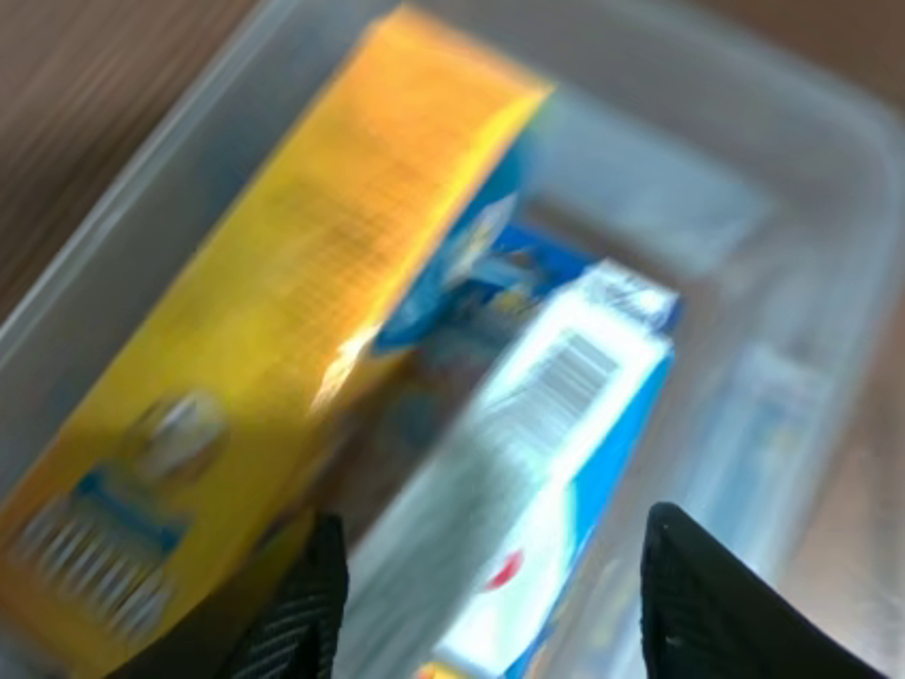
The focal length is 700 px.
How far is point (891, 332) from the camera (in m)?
0.226
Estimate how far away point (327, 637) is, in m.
0.088
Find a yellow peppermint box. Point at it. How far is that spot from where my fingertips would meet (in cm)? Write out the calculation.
Where the fingertips would meet: pixel (469, 542), depth ~ 9.5 cm
Yellow peppermint box: pixel (182, 455), depth ~ 12.5 cm
Ahead = object depth - fingertip depth = 12.5 - 9.5 = 3.0 cm
Right of the fingertips ~ -5.2 cm
Down from the fingertips ~ -0.5 cm
Distance = sqrt(ahead**2 + right**2 + down**2) = sqrt(3.0**2 + (-5.2)**2 + (-0.5)**2) = 6.0 cm
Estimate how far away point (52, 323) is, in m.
0.222
